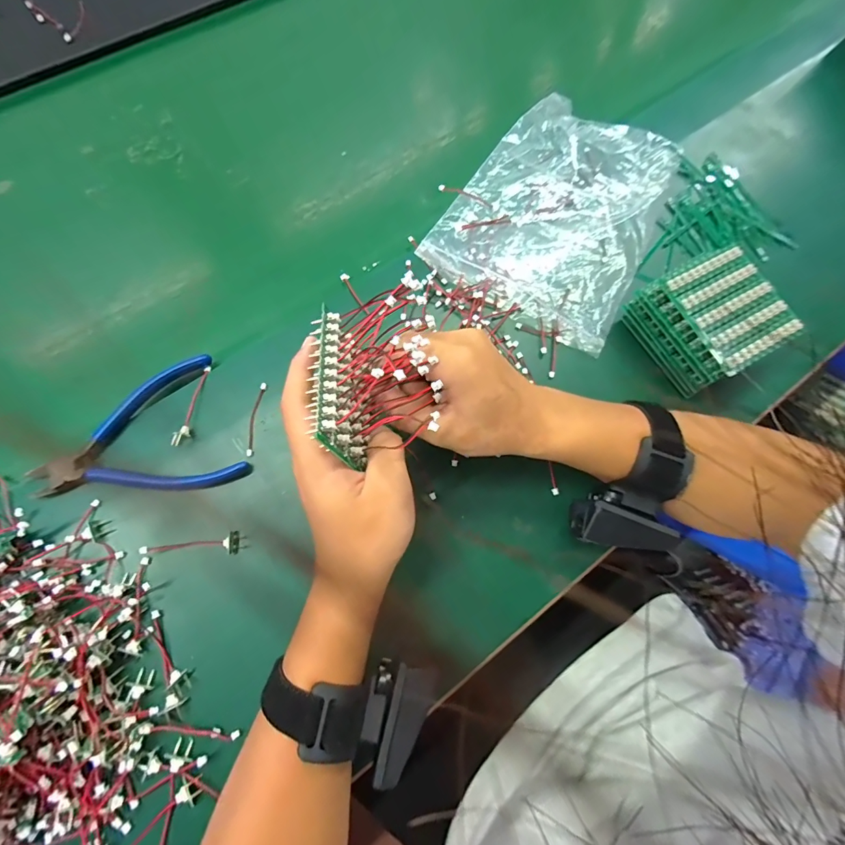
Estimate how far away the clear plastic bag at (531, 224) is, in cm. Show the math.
Edges: (626, 125), (527, 323)
Real span parallel to the image plane ≈ 20.4 cm
Span in pixels = √((626 - 527)² + (323 - 125)²) = 221 px
Focal length ≈ 410 px
Depth = focal length · real span / span in pixels = 410 · 20.4 / 221 = 37.8 cm
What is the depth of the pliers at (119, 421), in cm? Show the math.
Edges: (28, 475), (252, 466)
Real span parallel to the image plane ≈ 16.4 cm
Span in pixels = √((252 - 28)² + (475 - 466)²) = 224 px
Depth = focal length · real span / span in pixels = 410 · 16.4 / 224 = 30.0 cm
